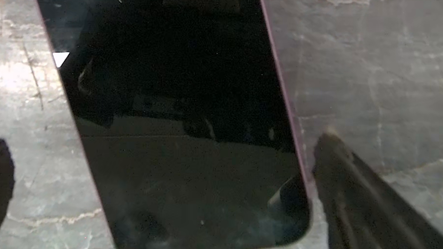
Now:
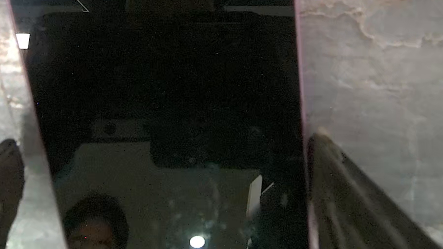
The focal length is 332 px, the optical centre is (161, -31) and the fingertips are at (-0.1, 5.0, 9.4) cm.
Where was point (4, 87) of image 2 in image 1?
[26, 50]
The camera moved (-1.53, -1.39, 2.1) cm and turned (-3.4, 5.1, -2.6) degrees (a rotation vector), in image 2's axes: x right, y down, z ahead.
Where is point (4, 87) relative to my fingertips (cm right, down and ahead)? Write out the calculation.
Same point in image 1: (26, 50)
Lens distortion: small
Corrected for the turn = (26, 50) rotated by (3.4, -5.1, 2.6) degrees = (-11, 25)
Shift in y = 25 - 87 = -62 px
Pixels from centre = 25 - (-31) = 56 px
Depth = (focal length * move down - pixels from centre * move ahead) / shift = (332 * (-1.39) - 56 * 2.1) / (-62) = (-461.48 - 117.6) / (-62) = -579.08 / (-62) = 9.3 cm
Right of the camera: about -4.5 cm
Down from the camera: about 3.1 cm
From the fingertips = (right, down, depth) - fingertips = (-4.5, 3.1, 9.3) - (-0.1, 5.0, 9.4) = (-4.4, -1.9, -0.1) cm
Between the fingers? maybe
